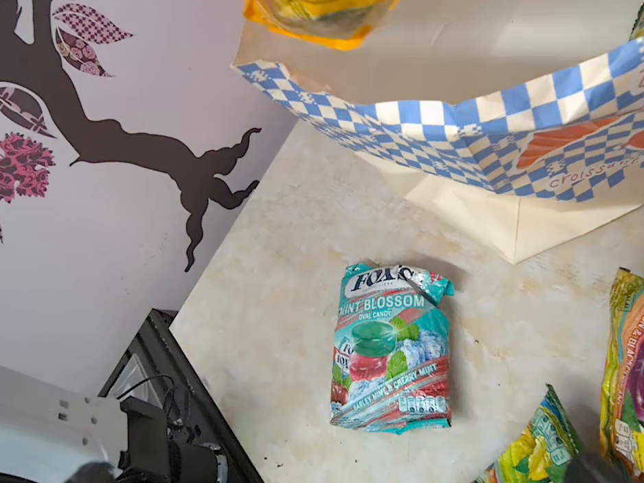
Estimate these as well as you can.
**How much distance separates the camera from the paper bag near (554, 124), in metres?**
It's roughly 0.186 metres from the lens.

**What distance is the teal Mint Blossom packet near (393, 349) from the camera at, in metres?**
The camera is 0.408 metres from the teal Mint Blossom packet near (393, 349).

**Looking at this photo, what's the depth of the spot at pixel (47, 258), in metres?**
0.662 metres, roughly.

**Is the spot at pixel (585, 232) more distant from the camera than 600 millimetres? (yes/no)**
No.

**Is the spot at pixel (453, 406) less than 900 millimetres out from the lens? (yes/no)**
Yes.

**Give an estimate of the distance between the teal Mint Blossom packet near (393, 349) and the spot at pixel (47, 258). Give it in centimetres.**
Around 51.6 centimetres.

